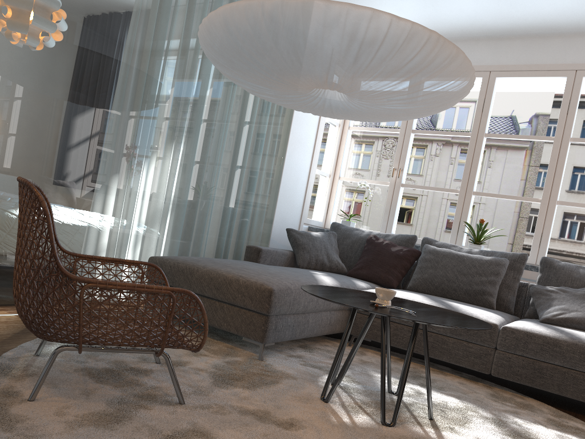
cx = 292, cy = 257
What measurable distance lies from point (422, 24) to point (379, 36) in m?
2.91

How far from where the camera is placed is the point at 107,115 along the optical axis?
2.95m

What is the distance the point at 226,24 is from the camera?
89.4 inches

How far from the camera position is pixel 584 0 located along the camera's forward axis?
373cm

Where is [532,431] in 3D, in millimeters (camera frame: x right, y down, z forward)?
(1103, 800, 2319)

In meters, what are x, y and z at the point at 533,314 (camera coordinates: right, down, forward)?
(1.71, 0.40, 3.58)

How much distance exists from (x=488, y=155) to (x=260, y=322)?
60.4 m

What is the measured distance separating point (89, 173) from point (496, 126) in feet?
200

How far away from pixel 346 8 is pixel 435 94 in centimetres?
71

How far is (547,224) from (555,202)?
0.20 meters

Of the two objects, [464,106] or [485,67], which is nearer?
[485,67]

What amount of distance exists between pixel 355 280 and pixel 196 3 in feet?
7.32

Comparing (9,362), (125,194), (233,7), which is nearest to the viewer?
(9,362)

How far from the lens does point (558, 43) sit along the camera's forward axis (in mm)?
4286

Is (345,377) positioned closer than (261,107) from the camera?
Yes

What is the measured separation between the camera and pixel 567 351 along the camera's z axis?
2778 mm

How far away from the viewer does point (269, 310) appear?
266 centimetres

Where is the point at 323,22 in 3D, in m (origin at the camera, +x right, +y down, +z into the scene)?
(0.12, -0.95, 2.05)

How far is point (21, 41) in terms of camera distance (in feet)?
8.12

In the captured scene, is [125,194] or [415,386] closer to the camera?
[415,386]

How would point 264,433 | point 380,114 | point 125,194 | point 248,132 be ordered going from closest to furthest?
point 264,433
point 380,114
point 125,194
point 248,132

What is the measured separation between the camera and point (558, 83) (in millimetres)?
25893

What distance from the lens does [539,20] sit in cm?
414
